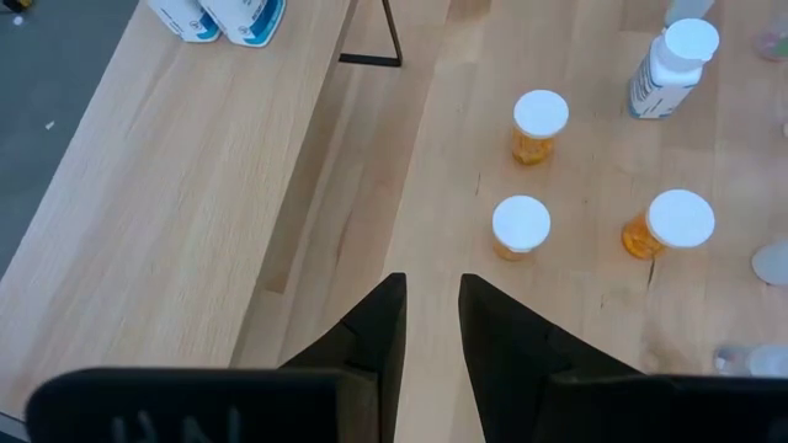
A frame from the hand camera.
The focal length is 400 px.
Do you know how wide the white cap @ (x=521, y=215) is? 44 mm
distance the white bottle @ (x=669, y=74) and the white cap @ (x=521, y=215) 179 mm
Depth reading at the white bottle @ (x=669, y=74)? 336 mm
